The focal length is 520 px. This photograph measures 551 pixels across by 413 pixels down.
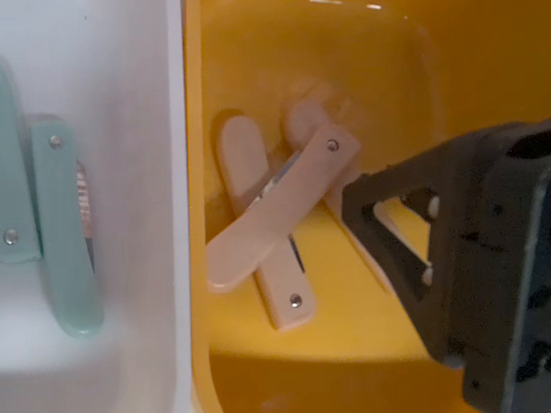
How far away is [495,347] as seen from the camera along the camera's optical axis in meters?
0.16

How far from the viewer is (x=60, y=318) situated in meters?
0.21

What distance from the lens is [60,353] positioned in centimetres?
21.3

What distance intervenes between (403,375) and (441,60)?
0.16 m

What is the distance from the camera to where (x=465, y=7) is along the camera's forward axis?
321 mm

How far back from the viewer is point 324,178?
10.58 inches

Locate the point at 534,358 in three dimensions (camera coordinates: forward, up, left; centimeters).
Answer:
(15.6, -3.8, -6.2)

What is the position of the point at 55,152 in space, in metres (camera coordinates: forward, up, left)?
(0.232, 0.025, 0.100)

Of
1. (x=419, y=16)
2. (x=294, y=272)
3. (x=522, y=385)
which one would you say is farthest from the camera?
(x=419, y=16)

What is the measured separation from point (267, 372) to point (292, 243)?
2.32 inches

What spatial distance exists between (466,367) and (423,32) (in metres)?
0.21

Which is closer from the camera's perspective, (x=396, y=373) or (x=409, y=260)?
(x=409, y=260)

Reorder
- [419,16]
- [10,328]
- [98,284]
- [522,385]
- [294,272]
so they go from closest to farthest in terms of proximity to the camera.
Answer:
[522,385] < [10,328] < [98,284] < [294,272] < [419,16]

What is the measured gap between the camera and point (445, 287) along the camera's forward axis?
0.18 m

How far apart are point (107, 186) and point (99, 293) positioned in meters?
0.05

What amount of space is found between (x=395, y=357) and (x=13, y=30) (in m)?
0.24

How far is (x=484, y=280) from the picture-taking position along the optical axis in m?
0.16

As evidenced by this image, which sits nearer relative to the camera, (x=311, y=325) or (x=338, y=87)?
(x=311, y=325)

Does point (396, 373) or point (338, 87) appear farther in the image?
point (338, 87)

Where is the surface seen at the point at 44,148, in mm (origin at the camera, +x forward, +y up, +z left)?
(231, 27, 104)

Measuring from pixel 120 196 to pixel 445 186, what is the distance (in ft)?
0.44

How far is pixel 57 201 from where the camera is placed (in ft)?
0.74

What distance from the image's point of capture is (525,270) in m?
0.15
